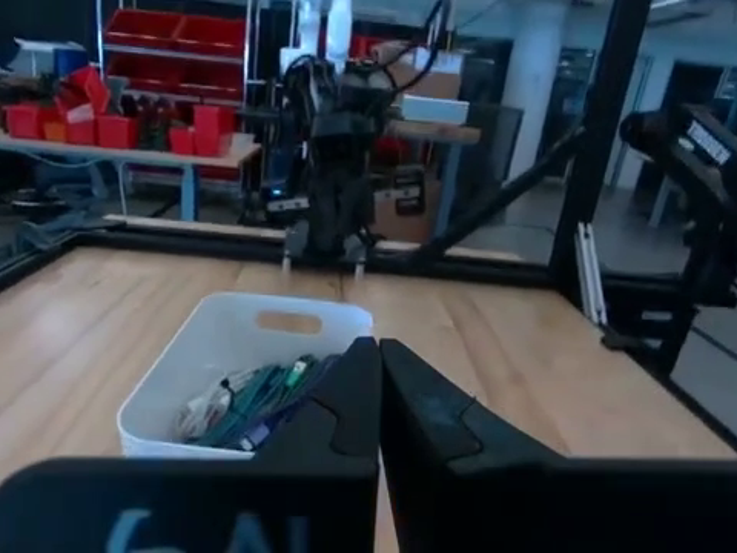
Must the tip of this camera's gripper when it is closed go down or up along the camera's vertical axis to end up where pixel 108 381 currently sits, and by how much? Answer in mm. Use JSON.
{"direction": "down", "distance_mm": 71}

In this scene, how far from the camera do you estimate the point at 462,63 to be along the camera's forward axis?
2.621 m

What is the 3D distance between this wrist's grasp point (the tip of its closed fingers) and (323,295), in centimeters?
54.9

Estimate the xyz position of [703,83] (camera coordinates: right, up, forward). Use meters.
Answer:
(3.165, 1.824, 4.883)

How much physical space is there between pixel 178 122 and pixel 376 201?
6.677 feet

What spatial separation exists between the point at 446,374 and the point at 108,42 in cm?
464.4

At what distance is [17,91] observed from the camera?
92.93 inches

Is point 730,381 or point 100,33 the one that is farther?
point 100,33

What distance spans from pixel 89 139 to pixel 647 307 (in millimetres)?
2247

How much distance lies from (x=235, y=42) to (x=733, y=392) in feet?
13.661

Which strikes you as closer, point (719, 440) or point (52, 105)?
point (719, 440)

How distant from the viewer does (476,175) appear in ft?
9.347

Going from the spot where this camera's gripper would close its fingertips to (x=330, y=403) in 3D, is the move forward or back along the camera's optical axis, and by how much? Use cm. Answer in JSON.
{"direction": "back", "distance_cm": 3.6}

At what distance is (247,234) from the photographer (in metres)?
0.821

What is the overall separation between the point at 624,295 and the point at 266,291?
1.832 ft

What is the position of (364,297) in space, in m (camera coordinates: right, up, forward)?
(-0.007, -0.028, 0.674)

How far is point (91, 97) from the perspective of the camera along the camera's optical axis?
85.66 inches

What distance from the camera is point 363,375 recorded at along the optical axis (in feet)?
0.278

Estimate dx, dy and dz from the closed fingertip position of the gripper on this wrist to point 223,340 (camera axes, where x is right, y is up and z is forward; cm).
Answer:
(-12.4, -3.3, 29.6)

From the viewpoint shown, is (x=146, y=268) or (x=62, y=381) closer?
(x=62, y=381)

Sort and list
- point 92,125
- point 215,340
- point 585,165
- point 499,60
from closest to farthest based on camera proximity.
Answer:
1. point 215,340
2. point 585,165
3. point 92,125
4. point 499,60

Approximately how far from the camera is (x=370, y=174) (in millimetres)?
548

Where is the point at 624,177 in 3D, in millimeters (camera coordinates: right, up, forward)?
(2451, 953, 4928)

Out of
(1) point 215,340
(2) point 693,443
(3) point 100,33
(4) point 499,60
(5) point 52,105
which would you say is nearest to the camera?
(1) point 215,340

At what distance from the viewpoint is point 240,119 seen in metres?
3.334

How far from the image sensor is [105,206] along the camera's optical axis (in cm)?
341.2

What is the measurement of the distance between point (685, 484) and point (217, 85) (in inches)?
179.81
